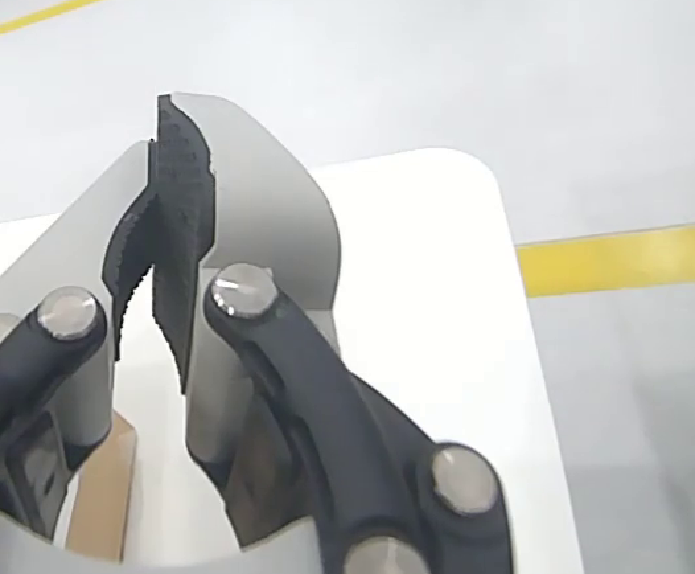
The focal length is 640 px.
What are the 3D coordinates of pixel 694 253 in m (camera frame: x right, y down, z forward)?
(0.517, -0.054, 1.129)

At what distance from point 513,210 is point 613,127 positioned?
25.9 cm

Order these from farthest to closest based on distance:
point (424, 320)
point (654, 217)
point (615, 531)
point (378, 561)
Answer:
point (654, 217) > point (615, 531) > point (424, 320) > point (378, 561)

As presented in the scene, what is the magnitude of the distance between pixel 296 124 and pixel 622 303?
764 millimetres

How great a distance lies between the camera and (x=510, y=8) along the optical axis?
154.6 centimetres

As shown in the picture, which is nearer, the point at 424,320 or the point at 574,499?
the point at 424,320

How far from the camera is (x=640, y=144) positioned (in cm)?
126.3

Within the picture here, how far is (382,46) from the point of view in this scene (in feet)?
5.18

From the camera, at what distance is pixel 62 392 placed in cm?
7.9

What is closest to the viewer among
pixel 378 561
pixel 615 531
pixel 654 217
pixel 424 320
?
pixel 378 561

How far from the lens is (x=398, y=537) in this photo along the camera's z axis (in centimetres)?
7.2

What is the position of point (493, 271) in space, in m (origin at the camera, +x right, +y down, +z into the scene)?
(0.089, -0.010, 0.456)

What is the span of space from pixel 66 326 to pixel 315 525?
3.8cm

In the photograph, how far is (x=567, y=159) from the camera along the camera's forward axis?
1.28 m

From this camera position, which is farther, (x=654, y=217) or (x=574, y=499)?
(x=654, y=217)

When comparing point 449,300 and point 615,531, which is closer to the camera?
point 449,300

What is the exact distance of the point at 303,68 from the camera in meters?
1.61

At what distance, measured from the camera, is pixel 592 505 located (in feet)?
3.20

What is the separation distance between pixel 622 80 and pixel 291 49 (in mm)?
784

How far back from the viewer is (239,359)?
0.281 ft

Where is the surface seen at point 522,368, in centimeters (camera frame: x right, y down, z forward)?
(9.5, 4.6, 42.0)

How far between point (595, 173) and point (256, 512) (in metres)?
1.26

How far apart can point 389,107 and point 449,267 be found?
106.3 cm
